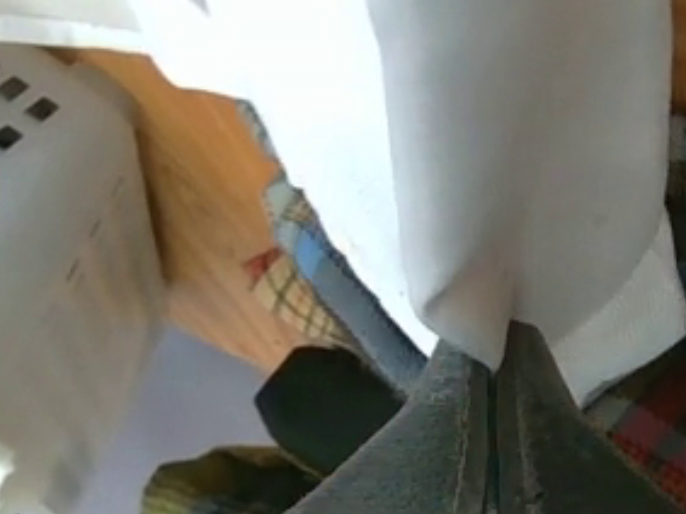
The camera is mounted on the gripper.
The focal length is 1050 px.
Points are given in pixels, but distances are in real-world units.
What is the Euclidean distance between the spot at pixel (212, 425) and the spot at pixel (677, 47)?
Roughly 43.5 cm

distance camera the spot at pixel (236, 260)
Roughly 38.3 cm

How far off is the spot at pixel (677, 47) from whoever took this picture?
Roughly 15.4 cm

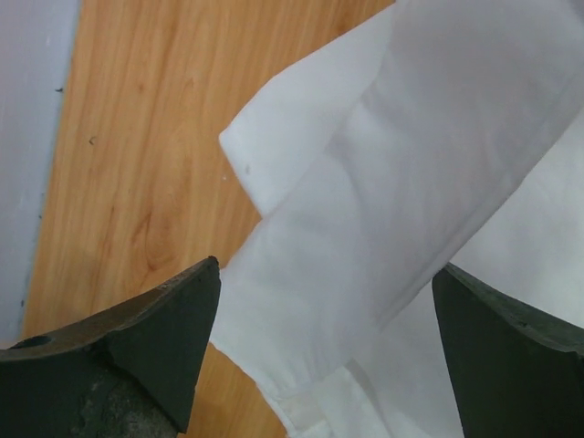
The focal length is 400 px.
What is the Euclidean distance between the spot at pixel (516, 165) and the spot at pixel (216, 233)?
Roughly 19.9 cm

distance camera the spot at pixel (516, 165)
Roughly 18.2 cm

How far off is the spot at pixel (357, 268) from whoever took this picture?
Roughly 22.5 cm

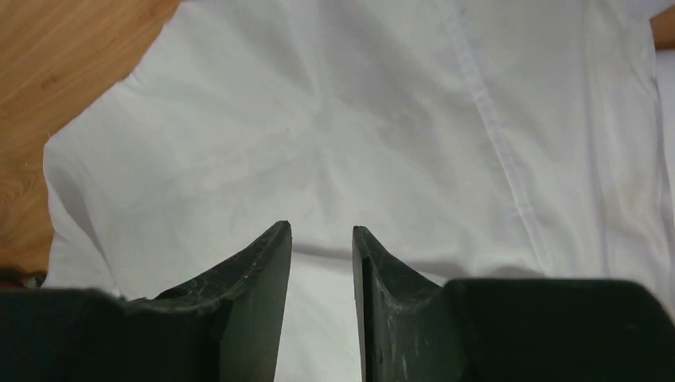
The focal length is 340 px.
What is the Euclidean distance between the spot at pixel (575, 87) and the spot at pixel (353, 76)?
Roughly 12.6 cm

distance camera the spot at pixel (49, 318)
Roughly 3.2 cm

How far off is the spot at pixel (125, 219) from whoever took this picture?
Roughly 35.2 cm

